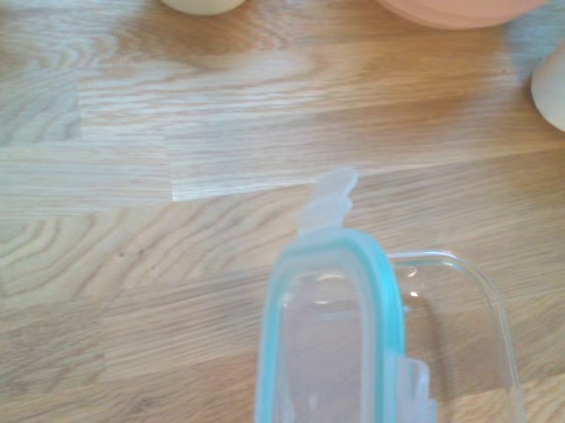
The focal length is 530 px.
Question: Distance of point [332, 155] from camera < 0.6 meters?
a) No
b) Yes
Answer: b

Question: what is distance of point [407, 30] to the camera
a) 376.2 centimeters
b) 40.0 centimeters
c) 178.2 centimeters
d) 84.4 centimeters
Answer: b

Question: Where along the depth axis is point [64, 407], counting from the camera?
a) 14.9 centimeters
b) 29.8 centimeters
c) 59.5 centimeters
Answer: b

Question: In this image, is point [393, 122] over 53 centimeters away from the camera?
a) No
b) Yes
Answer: a

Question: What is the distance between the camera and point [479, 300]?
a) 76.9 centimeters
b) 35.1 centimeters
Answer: b

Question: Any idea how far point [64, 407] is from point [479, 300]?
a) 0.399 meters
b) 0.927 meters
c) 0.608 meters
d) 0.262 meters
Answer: d

